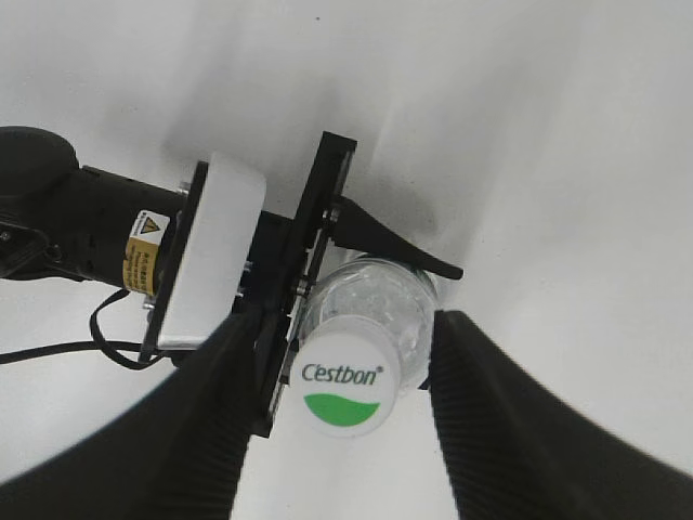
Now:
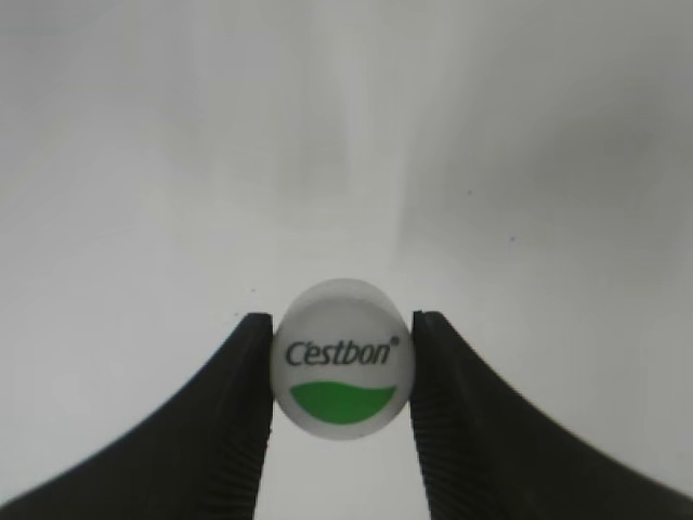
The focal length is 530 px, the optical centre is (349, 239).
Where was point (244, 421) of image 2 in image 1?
on the gripper
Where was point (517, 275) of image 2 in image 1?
out of view
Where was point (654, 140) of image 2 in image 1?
out of view
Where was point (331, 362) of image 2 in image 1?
moved
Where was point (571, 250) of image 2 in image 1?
out of view
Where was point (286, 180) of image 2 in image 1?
out of view
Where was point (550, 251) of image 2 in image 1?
out of view
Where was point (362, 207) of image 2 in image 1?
out of view
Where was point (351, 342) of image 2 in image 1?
moved
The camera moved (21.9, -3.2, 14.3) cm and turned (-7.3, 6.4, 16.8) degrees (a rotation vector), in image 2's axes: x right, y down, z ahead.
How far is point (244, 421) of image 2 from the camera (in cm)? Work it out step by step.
Match in image 1: it moves with the camera, so can't triangulate
Estimated depth ≈ 9.0 cm
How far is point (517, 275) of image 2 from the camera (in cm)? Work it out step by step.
Match in image 1: out of view, so can't triangulate
Estimated depth ≈ 17.4 cm
